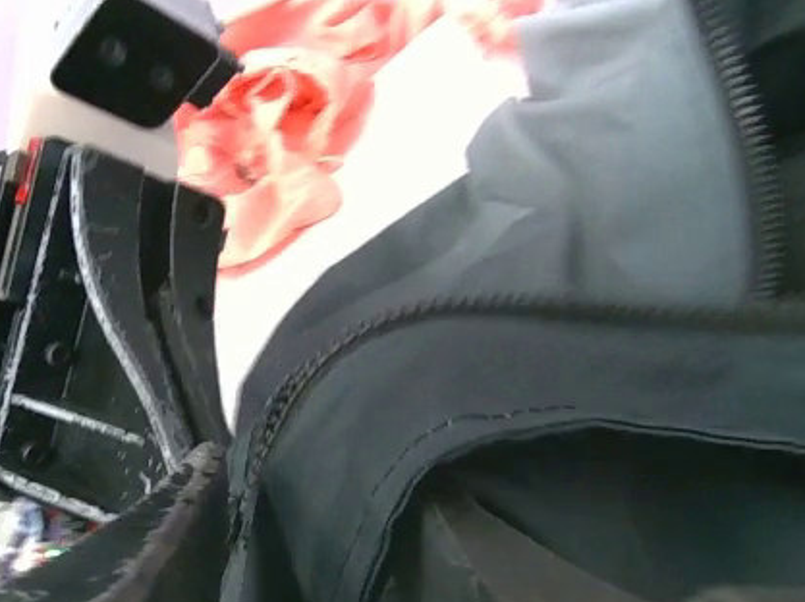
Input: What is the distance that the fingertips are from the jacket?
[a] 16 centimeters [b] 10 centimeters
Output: [a] 16 centimeters
